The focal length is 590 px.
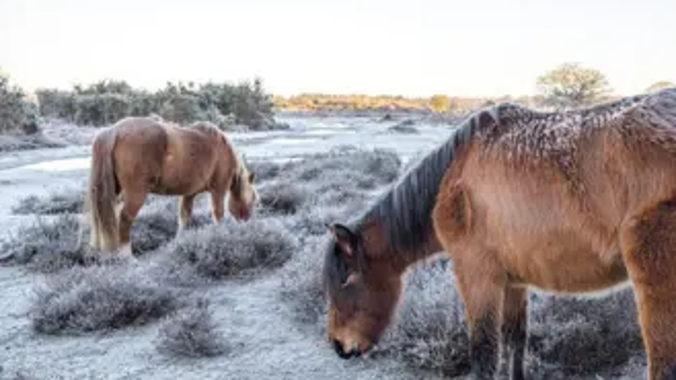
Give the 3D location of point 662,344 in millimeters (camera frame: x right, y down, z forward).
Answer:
(1522, 726, 2507)

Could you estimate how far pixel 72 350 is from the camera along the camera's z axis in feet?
18.4

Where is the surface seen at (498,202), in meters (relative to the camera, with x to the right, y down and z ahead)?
(0.87, 0.07, 3.07)

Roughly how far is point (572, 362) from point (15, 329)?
515 centimetres

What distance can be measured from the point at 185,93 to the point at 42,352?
169 feet

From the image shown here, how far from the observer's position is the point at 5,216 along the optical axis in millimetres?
12448

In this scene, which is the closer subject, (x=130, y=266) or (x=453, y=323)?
(x=453, y=323)

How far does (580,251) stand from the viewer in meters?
2.81

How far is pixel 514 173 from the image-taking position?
118 inches

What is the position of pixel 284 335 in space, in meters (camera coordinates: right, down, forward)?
(-0.45, 1.36, 5.62)

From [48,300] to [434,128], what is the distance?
44.7 m

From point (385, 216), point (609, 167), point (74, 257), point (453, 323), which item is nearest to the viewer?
point (609, 167)

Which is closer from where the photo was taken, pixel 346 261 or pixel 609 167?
pixel 609 167

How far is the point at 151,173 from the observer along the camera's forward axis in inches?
362

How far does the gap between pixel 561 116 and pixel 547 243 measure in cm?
73

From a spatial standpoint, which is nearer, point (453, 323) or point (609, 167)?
point (609, 167)

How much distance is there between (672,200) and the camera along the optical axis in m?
2.44

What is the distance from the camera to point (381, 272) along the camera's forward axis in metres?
3.86

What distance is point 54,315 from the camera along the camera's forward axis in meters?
6.10

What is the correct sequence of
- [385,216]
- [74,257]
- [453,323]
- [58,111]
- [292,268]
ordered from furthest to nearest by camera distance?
1. [58,111]
2. [74,257]
3. [292,268]
4. [453,323]
5. [385,216]

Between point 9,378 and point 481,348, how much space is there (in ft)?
12.2

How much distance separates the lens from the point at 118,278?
6535 mm

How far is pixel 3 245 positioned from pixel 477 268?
7.93 metres
